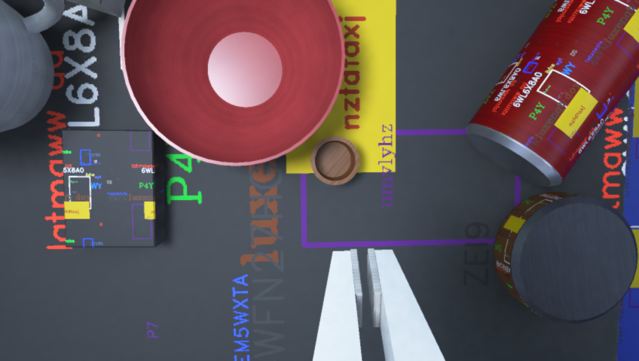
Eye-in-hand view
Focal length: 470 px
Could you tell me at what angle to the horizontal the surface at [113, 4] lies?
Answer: about 90°
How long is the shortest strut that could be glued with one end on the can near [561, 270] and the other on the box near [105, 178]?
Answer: about 23 cm
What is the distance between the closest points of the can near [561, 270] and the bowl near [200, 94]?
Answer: about 15 cm
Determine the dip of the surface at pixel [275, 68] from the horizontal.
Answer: about 0°
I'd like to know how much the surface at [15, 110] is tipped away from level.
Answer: about 84°
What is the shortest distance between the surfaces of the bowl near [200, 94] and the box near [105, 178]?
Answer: about 2 cm
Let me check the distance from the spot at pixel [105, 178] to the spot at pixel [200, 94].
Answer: about 8 cm
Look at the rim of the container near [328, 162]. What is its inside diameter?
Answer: about 3 cm
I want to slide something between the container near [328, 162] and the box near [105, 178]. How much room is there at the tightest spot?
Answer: about 10 cm
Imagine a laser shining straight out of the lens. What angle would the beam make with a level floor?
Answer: about 84°
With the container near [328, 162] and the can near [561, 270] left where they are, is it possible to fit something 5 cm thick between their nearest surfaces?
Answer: yes
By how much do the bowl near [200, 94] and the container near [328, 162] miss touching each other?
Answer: about 2 cm
